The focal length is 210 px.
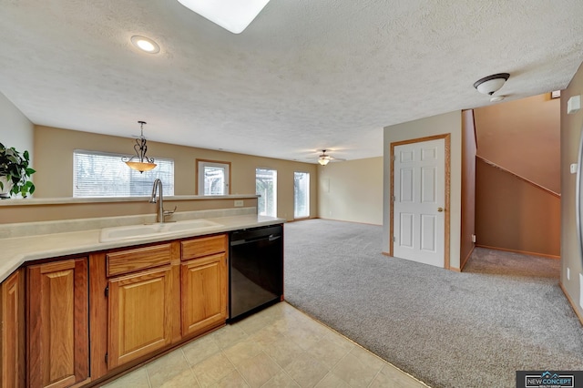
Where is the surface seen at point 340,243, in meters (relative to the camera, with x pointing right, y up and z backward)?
(1.07, -1.09, -4.65)

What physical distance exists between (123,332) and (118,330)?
4cm

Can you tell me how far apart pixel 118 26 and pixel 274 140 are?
3424 mm

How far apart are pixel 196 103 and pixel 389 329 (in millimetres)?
3270

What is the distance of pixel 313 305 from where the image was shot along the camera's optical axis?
7.14 ft

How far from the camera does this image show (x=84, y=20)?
1.40 metres

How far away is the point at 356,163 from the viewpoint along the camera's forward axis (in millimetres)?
7449

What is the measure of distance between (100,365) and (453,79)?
144 inches

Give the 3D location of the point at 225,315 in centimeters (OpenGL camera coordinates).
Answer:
(-57, -105, -183)

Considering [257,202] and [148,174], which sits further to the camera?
[148,174]

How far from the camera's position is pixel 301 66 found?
193 cm

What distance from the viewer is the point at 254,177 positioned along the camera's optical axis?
22.1 feet

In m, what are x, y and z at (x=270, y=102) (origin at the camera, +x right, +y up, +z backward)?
(-0.28, 1.19, -2.76)

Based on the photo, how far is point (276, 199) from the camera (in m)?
7.31

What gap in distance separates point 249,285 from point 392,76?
8.04ft

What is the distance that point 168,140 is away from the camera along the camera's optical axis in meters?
4.75

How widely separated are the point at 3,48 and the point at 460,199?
4.99m

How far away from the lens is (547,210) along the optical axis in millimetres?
3777

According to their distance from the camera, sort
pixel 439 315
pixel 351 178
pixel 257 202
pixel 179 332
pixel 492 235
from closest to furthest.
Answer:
pixel 179 332 → pixel 439 315 → pixel 257 202 → pixel 492 235 → pixel 351 178

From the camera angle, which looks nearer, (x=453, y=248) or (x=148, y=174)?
(x=453, y=248)

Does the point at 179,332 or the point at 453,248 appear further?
the point at 453,248

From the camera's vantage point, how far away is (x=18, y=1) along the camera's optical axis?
1246 mm

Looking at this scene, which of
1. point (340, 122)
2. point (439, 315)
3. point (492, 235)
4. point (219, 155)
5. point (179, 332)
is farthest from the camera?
point (219, 155)
